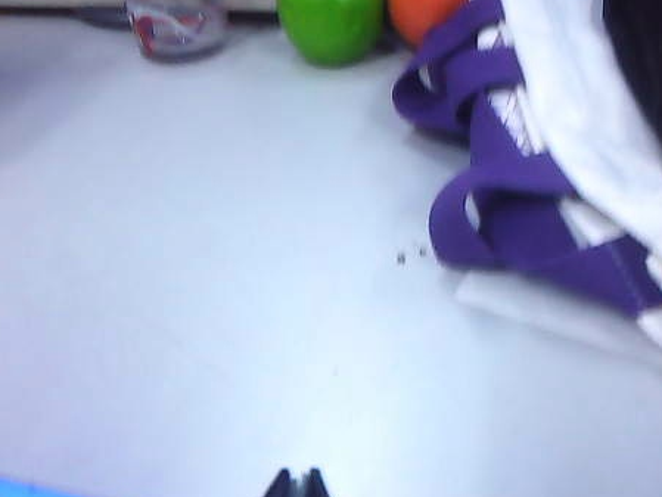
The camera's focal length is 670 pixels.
* **shallower of the surface at (214, 496) and the surface at (624, 21):** surface at (214, 496)
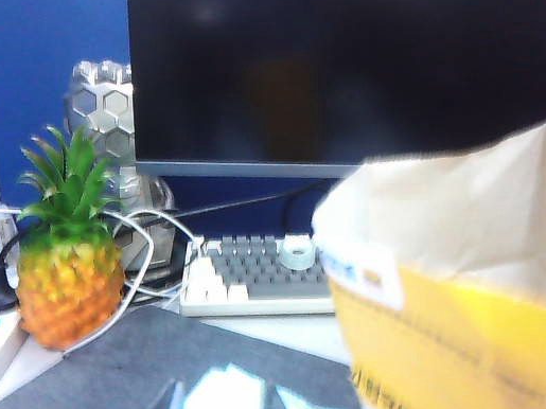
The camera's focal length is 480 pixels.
* **shallower of the toy pineapple at (71, 255) and the surface at (111, 192):** toy pineapple at (71, 255)
